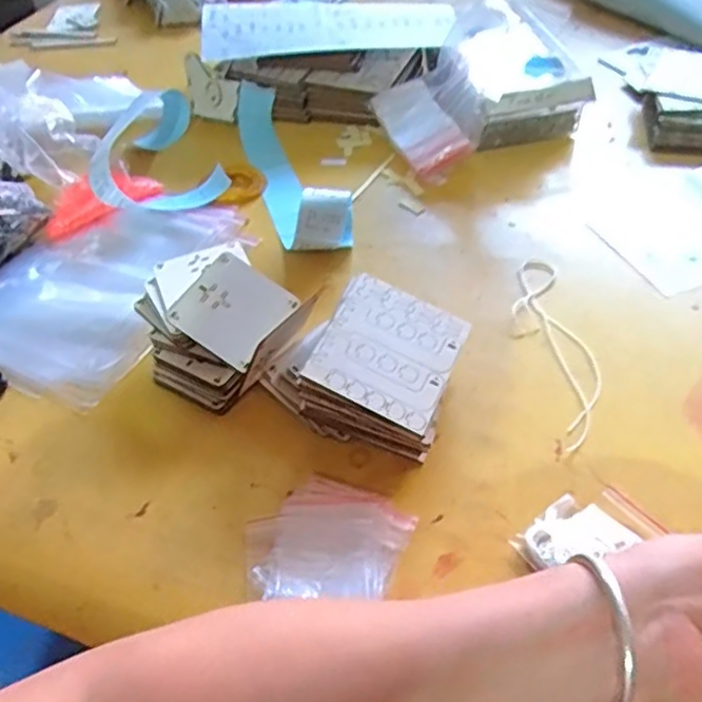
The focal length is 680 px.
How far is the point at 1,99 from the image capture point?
0.72 metres

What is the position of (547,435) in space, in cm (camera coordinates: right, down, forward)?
(13.9, 6.0, 48.1)

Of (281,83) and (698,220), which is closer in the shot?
(698,220)

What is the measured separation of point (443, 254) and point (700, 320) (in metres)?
0.22

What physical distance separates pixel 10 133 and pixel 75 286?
0.597 feet

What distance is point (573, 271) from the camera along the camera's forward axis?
1.957ft

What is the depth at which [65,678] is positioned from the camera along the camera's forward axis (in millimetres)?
259

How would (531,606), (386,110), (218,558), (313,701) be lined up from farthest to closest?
(386,110), (218,558), (531,606), (313,701)

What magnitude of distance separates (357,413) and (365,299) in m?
0.08

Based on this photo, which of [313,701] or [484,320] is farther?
[484,320]

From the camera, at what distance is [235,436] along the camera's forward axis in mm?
503

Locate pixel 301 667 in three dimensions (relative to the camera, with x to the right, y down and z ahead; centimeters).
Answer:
(-2.0, 12.7, 27.1)

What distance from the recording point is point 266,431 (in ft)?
1.65

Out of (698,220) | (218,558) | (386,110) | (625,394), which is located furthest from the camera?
(386,110)

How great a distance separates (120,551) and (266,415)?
0.452 feet

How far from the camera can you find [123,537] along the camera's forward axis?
0.45 meters

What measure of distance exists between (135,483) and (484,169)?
480 millimetres

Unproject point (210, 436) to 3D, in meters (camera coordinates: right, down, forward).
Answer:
(-0.104, 0.064, 0.503)

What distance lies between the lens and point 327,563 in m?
0.42

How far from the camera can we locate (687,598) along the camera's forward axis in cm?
29.7

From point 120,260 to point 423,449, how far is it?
38.9cm

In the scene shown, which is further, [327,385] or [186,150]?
[186,150]

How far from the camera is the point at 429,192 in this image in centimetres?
69.6
